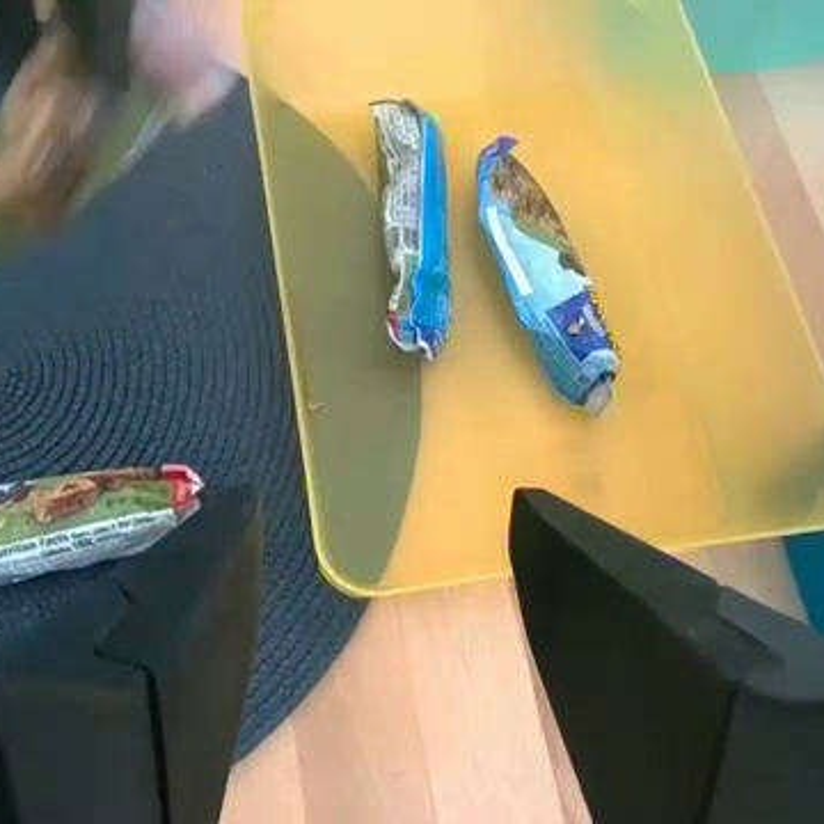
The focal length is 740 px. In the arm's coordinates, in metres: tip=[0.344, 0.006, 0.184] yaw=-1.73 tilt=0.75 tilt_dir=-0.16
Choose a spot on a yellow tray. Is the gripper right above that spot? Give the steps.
Yellow tray: pixel (712, 461)
Going straight down, the gripper lands at: (345, 644)
Error right in the image: about 0.155 m
Error up in the image: about 0.074 m
Image right, in the arm's axes = (cos(yaw), sin(yaw)) = (cos(-1.73), sin(-1.73)) = (-0.159, -0.987)
Image up, in the arm's axes = (-sin(yaw), cos(yaw)) = (0.987, -0.159)
Move = error right * image right + error up * image up = 0.155 * (-0.159, -0.987) + 0.074 * (0.987, -0.159) = (0.048, -0.165) m
New position = tip + move = (0.344, 0.006) + (0.048, -0.165) = (0.392, -0.159) m
Length of the move = sqrt(0.048^2 + (-0.165)^2) = 0.172 m
Lined up (within 0.02 m)? 0.172 >= 0.02, so no
